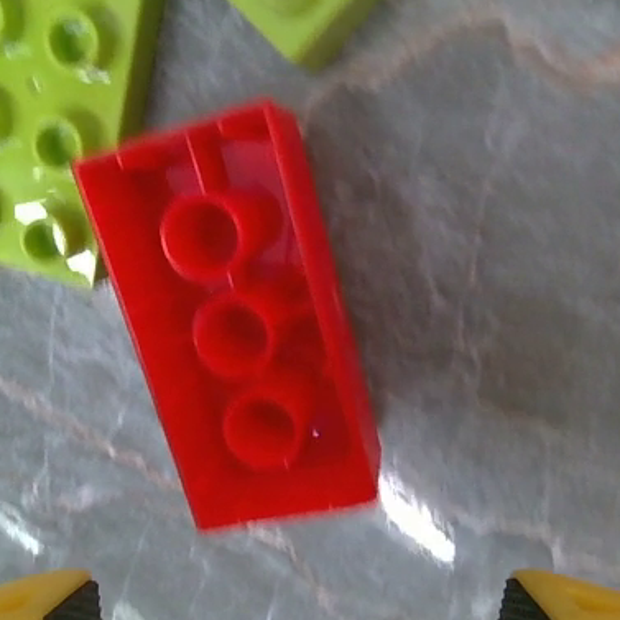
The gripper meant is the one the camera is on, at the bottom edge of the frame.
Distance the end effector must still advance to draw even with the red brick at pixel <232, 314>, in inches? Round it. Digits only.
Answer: 1
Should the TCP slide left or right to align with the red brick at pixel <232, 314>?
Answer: left
